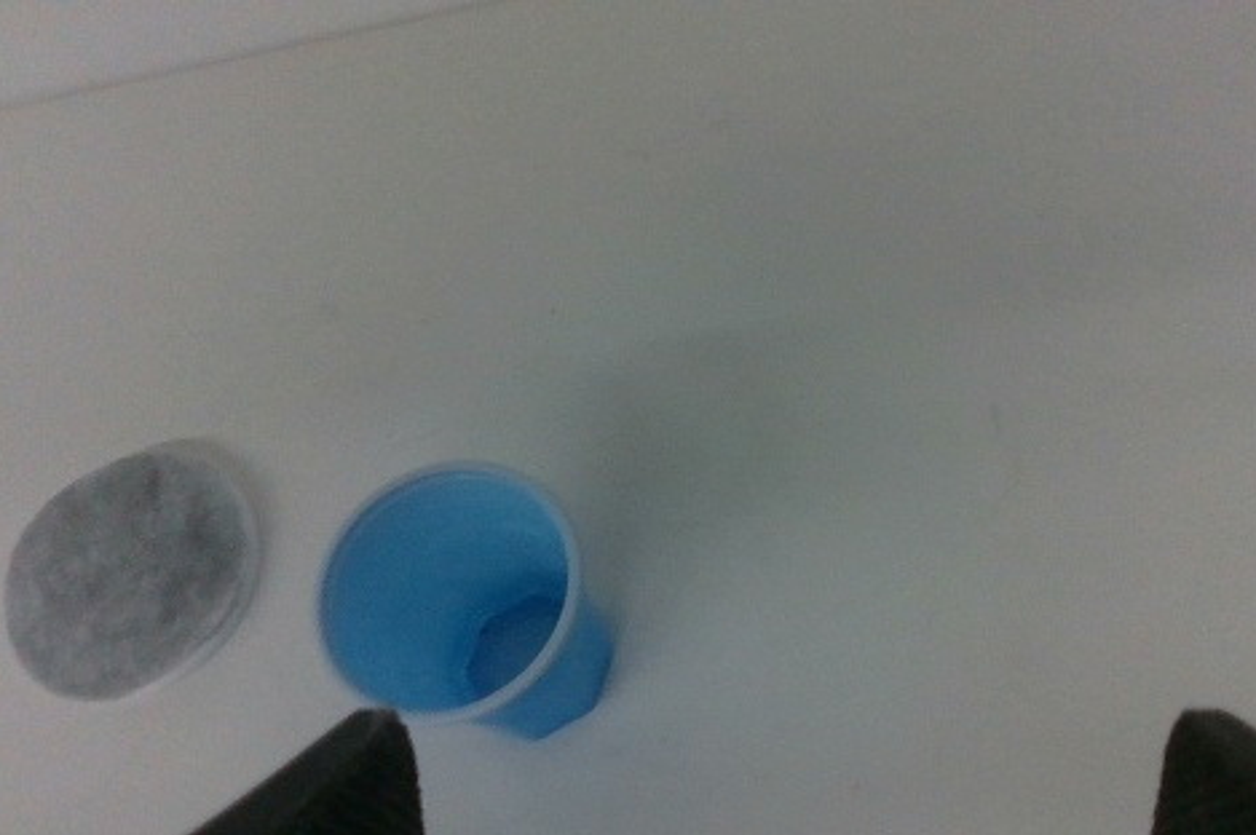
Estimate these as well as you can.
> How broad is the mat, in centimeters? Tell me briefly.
9.1 centimeters
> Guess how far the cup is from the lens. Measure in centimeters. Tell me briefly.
About 36.5 centimeters from the camera.
